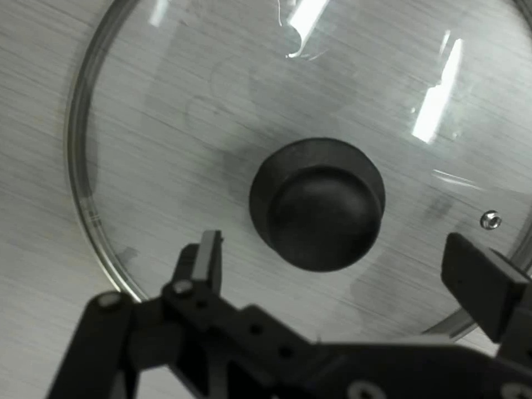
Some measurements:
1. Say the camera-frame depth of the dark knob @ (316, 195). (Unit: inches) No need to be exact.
Roughly 6 inches.
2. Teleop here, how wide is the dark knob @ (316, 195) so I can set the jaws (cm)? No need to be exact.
Roughly 6 centimetres.
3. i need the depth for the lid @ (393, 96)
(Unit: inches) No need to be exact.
Roughly 8 inches.
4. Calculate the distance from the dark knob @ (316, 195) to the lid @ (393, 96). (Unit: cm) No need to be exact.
Roughly 7 centimetres.
